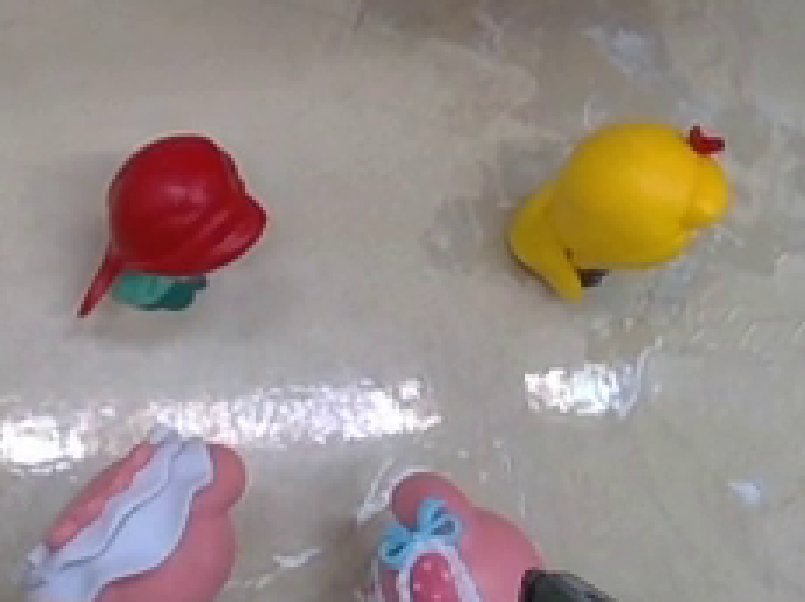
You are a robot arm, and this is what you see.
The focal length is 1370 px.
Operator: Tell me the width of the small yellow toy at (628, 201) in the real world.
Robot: About 3.5 cm.
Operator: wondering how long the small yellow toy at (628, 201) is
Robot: About 5.4 cm.
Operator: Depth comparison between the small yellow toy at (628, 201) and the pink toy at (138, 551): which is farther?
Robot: The small yellow toy.
